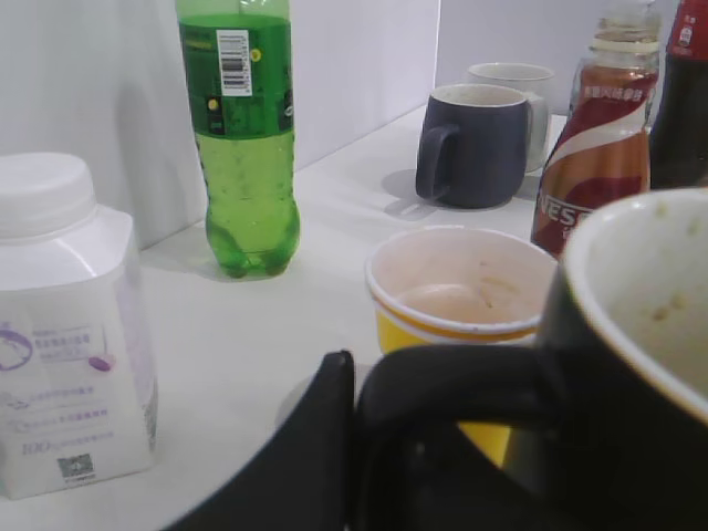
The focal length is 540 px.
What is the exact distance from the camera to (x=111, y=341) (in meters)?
0.190

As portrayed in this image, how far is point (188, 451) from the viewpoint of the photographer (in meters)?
0.226

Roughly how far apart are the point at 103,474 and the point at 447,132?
1.029ft

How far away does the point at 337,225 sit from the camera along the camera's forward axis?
1.377 feet

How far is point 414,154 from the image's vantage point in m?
0.575

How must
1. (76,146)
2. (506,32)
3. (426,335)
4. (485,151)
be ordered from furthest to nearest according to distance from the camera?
(506,32)
(485,151)
(76,146)
(426,335)

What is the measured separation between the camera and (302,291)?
1.096 feet

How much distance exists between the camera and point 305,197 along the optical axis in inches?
18.43

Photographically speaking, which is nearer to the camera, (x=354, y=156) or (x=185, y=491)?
(x=185, y=491)

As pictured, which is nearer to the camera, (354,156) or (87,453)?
(87,453)

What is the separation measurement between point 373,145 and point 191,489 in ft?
1.470

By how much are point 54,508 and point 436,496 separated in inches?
7.62

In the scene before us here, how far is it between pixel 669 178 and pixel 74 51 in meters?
0.464

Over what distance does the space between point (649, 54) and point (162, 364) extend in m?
0.283

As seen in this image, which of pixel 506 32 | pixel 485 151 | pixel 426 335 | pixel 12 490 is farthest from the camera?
pixel 506 32

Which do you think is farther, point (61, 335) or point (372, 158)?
point (372, 158)

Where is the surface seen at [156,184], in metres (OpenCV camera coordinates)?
(-0.139, -0.043, 0.383)

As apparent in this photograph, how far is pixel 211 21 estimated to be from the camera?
0.281 metres

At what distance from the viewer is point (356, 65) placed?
0.587 m

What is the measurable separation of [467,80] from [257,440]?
1.335 ft

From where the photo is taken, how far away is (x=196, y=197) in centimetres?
41.6

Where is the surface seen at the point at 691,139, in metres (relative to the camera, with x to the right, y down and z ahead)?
(0.282, -0.088, 0.459)

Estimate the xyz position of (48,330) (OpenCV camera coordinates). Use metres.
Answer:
(-0.101, 0.028, 0.180)
